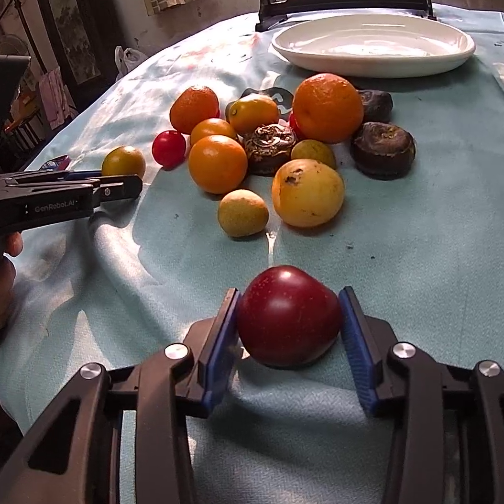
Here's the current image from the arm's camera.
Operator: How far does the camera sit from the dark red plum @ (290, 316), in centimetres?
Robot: The dark red plum @ (290, 316) appears at a camera distance of 9.5 centimetres.
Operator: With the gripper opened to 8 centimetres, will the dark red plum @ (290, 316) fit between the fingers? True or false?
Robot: true
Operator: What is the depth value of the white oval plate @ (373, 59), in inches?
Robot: In camera coordinates, the white oval plate @ (373, 59) has a depth of 8.8 inches.
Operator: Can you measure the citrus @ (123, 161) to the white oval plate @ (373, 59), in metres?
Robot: The estimated distance from the white oval plate @ (373, 59) to the citrus @ (123, 161) is 0.229 metres.
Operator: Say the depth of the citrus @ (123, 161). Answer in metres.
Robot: The citrus @ (123, 161) appears at a camera distance of 0.207 metres.
